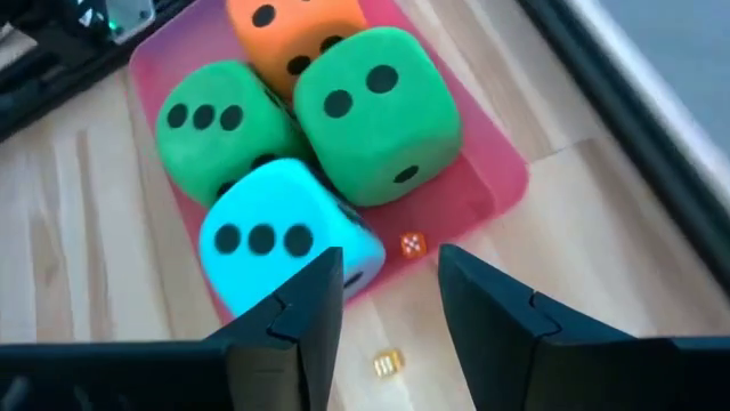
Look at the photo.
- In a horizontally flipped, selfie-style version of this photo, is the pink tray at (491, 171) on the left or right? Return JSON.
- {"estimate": "left"}
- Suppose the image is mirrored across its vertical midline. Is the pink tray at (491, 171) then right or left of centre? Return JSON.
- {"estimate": "left"}
